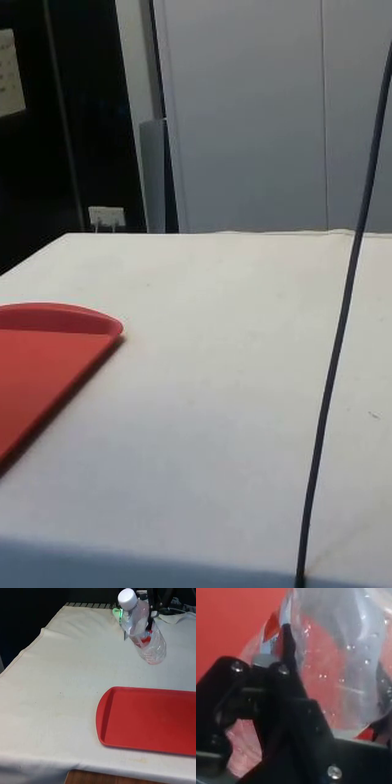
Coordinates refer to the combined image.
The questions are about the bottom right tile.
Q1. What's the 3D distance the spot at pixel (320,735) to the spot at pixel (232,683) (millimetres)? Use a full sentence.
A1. The direct distance between the spot at pixel (320,735) and the spot at pixel (232,683) works out to 40 mm.

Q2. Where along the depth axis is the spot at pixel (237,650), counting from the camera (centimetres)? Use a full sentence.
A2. Measured from the camera, the spot at pixel (237,650) is 55.7 cm away.

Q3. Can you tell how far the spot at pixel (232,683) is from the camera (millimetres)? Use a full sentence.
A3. The spot at pixel (232,683) appears at a camera distance of 181 mm.

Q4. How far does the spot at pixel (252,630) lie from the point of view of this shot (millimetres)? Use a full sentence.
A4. Along the camera's viewing axis, the spot at pixel (252,630) is 555 mm out.

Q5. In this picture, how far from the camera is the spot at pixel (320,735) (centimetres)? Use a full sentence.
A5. The spot at pixel (320,735) is at a depth of 15.5 cm.

